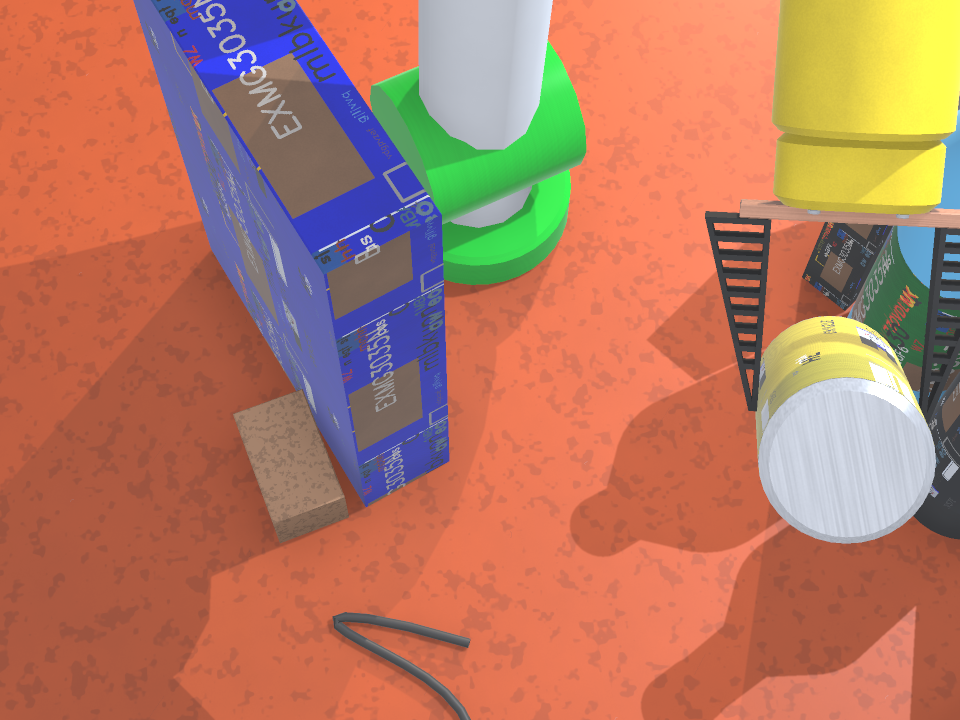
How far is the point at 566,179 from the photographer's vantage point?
101.8 cm

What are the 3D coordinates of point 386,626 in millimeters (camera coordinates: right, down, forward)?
(-57, 161, 918)

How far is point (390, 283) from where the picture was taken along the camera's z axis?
0.718 m

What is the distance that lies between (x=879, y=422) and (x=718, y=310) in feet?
1.475

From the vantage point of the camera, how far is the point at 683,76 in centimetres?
109.5

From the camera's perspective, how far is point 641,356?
100.0 cm

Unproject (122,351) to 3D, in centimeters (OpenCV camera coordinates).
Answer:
(-23.5, -0.6, 99.9)

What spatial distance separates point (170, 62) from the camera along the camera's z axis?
780 mm

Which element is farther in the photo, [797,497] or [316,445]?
[316,445]

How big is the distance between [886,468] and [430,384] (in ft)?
1.079

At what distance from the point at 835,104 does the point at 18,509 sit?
23.62 inches

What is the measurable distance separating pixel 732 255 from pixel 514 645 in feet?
1.242

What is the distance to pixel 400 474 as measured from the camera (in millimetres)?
938

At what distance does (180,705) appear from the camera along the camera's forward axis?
0.901m

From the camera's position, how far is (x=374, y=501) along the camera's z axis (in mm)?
953

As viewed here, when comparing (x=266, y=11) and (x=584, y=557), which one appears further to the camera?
(x=584, y=557)

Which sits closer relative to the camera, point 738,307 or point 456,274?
point 738,307

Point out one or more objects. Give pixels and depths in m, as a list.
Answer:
- can (840, 432): 0.572 m
